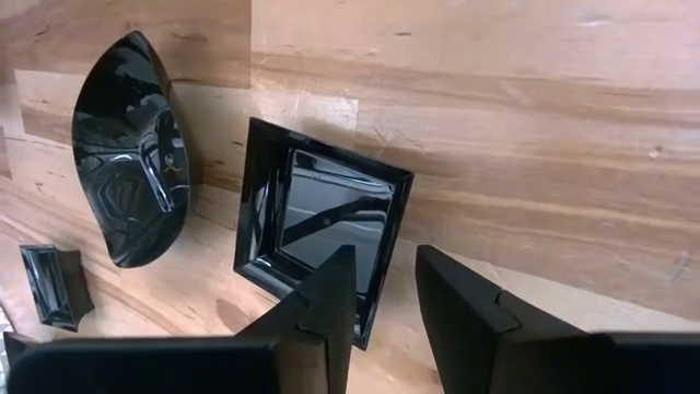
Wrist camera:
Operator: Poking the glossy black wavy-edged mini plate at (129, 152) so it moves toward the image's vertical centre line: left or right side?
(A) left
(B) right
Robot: (A) left
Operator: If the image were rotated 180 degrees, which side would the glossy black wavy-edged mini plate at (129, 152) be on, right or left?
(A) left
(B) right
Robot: (B) right
